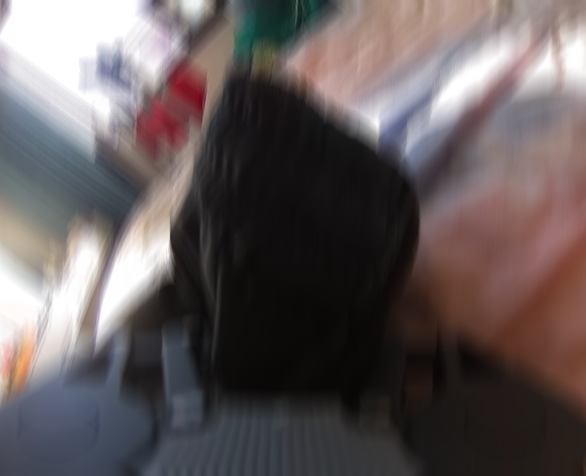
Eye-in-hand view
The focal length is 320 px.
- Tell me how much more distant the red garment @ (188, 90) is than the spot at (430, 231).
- 103.4 centimetres
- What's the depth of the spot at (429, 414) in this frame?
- 5.3 centimetres
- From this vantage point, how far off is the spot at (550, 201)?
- 12.0 centimetres
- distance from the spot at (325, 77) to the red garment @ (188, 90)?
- 99.8 centimetres
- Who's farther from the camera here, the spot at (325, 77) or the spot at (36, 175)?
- The spot at (36, 175)
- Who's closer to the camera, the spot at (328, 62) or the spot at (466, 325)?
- The spot at (466, 325)
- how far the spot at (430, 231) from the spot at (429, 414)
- 13.1 centimetres
